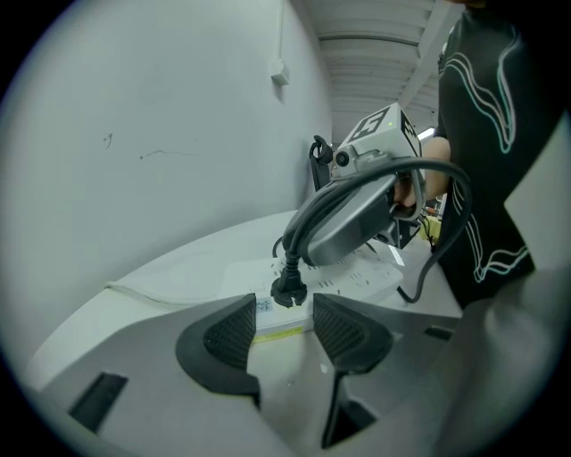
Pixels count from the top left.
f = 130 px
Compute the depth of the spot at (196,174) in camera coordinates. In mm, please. 259 mm
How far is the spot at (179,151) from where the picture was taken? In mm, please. 207 mm
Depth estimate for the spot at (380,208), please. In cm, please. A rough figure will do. 10 cm
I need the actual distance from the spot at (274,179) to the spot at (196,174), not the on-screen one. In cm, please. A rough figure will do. 37 cm
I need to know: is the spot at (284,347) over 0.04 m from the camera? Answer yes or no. yes
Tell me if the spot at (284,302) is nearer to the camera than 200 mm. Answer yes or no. yes
